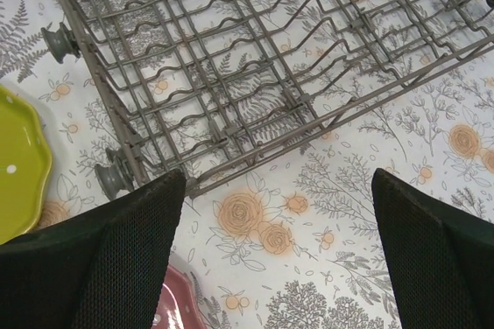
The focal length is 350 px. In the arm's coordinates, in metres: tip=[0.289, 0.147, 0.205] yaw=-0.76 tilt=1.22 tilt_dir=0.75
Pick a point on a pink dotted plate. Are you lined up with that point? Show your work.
Pink dotted plate: at (178, 320)
Spot straight below the gripper: (247, 218)
Error right in the picture ≈ -0.056 m
Error up in the picture ≈ -0.085 m
Picture right, in the arm's axes = (cos(yaw), sin(yaw)) = (cos(-0.76), sin(-0.76)) = (0.725, -0.689)
Picture up, in the arm's axes = (-sin(yaw), cos(yaw)) = (0.689, 0.725)
Move = error right × picture right + error up × picture up = -0.056 × (0.725, -0.689) + (-0.085) × (0.689, 0.725) = (-0.099, -0.023) m
Goal = tip + move = (0.289, 0.147) + (-0.099, -0.023) = (0.190, 0.124) m
Distance to move = √((-0.099)² + (-0.023)²) = 0.102 m
Lined up (within 0.02 m)? 0.102 ≥ 0.02, so no
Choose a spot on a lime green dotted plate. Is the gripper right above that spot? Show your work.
Lime green dotted plate: at (26, 157)
Spot straight below the gripper: (247, 218)
Error right in the picture ≈ -0.200 m
Error up in the picture ≈ 0.049 m
Picture right, in the arm's axes = (cos(yaw), sin(yaw)) = (cos(-0.76), sin(-0.76)) = (0.725, -0.689)
Picture up, in the arm's axes = (-sin(yaw), cos(yaw)) = (0.689, 0.725)
Move = error right × picture right + error up × picture up = -0.200 × (0.725, -0.689) + 0.049 × (0.689, 0.725) = (-0.111, 0.173) m
Goal = tip + move = (0.289, 0.147) + (-0.111, 0.173) = (0.178, 0.320) m
Distance to move = √((-0.111)² + 0.173²) = 0.206 m
Lined up (within 0.02 m)? 0.206 ≥ 0.02, so no
